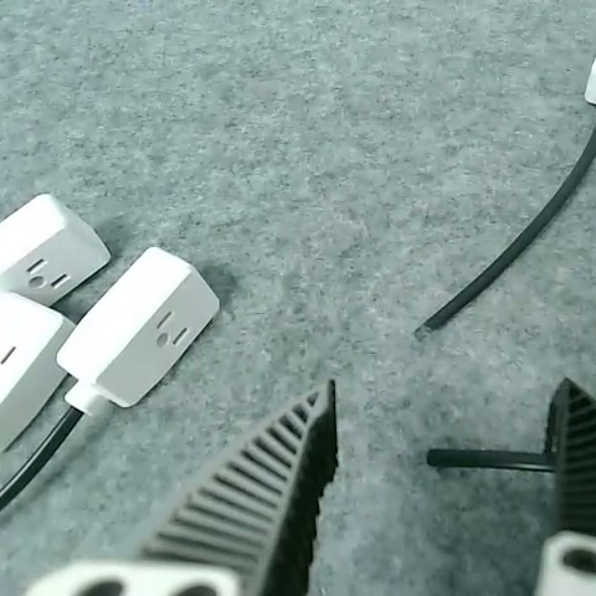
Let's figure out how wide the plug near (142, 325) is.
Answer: Approx. 3.1 cm
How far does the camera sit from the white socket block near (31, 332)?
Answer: Approx. 18.5 cm
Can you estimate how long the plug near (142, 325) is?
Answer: Approx. 5.6 cm
